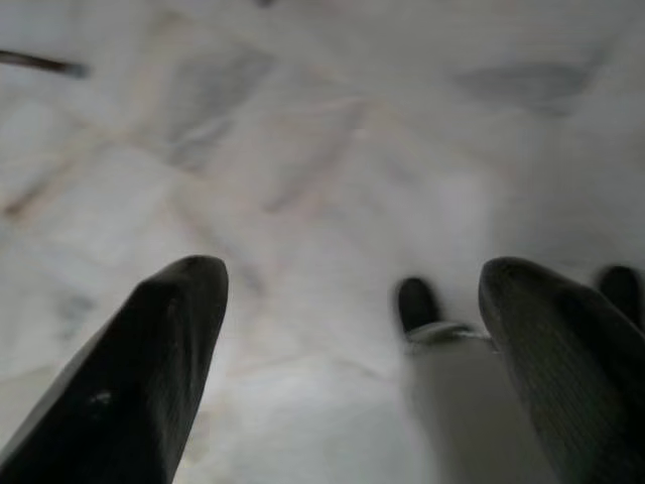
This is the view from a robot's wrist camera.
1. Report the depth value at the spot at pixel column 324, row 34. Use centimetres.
72.5 cm
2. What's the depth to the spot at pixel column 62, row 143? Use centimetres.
79.3 cm
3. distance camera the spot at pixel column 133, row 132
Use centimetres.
76.5 cm
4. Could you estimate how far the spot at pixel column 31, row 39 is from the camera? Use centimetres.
82.2 cm
